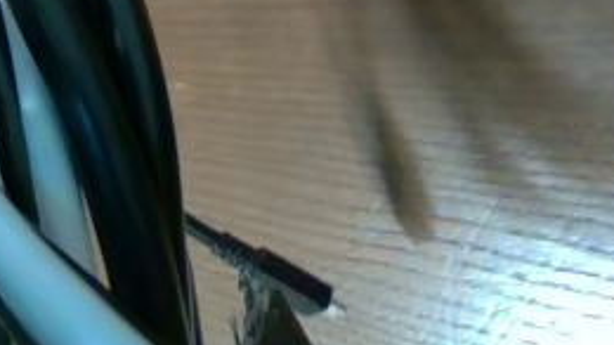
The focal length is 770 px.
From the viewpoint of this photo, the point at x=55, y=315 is 7.1 cm away.
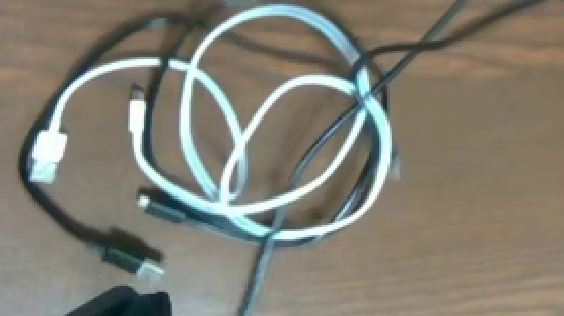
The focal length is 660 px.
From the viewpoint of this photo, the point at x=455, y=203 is 45.8 cm away.
